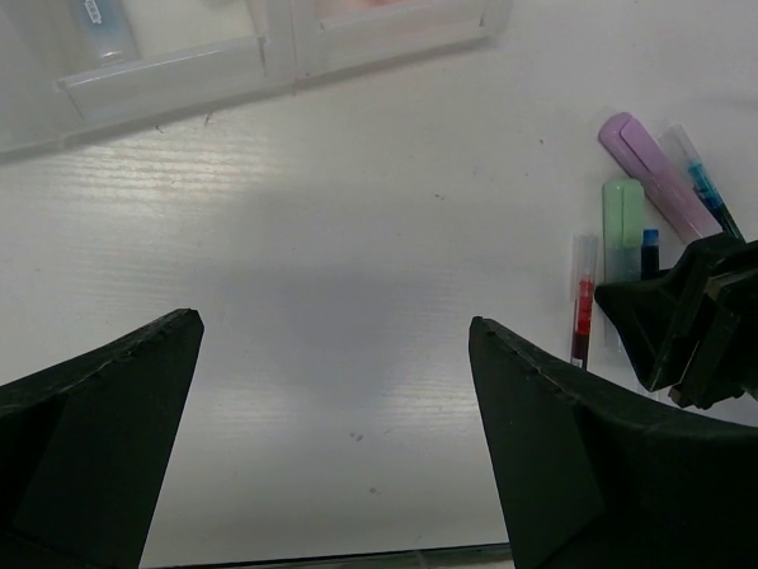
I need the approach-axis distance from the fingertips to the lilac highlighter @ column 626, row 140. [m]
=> It's 0.182 m.
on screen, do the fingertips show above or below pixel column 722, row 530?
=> The fingertips appear above pixel column 722, row 530 in the image.
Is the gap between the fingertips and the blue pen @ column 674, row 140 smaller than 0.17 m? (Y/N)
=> N
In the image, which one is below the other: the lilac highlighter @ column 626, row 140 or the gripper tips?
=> In the image, the gripper tips are below the lilac highlighter @ column 626, row 140.
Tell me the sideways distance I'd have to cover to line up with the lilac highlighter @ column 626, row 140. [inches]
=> Probably 7.0 in right.
